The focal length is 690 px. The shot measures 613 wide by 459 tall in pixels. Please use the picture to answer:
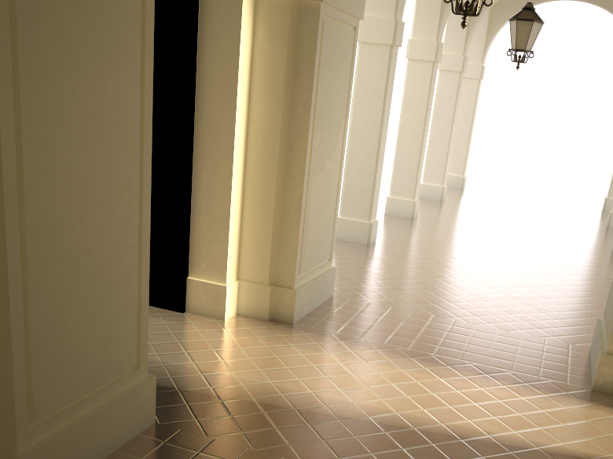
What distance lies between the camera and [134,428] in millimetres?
5270

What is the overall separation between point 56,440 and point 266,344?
3346 mm

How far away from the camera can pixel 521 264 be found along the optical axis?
1306 cm

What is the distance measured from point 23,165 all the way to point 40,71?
52cm

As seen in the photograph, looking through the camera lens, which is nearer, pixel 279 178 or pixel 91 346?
pixel 91 346

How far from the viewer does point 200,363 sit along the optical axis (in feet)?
22.5

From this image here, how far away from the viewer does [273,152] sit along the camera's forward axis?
316 inches

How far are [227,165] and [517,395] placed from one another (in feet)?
13.2

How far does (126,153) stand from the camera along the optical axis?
484 cm

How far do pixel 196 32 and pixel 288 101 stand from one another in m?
1.18

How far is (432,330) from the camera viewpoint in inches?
338

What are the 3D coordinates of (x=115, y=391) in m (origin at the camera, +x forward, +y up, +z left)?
(5.05, -1.20, 1.42)

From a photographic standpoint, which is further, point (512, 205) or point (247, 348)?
point (512, 205)

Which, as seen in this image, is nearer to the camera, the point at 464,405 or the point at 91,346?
the point at 91,346

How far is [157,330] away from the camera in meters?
7.65

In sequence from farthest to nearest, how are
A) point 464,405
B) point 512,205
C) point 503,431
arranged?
point 512,205, point 464,405, point 503,431

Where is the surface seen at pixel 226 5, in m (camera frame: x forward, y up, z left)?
(7.66, 2.29, 0.82)

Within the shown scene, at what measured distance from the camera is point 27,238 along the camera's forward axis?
404cm

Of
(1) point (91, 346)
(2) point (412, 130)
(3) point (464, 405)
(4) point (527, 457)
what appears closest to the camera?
(1) point (91, 346)

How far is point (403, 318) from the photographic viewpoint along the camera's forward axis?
8983mm

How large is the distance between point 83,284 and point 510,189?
75.2ft

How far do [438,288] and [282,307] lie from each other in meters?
3.31

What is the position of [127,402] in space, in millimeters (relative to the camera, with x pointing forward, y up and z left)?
(5133, -1301, 1353)
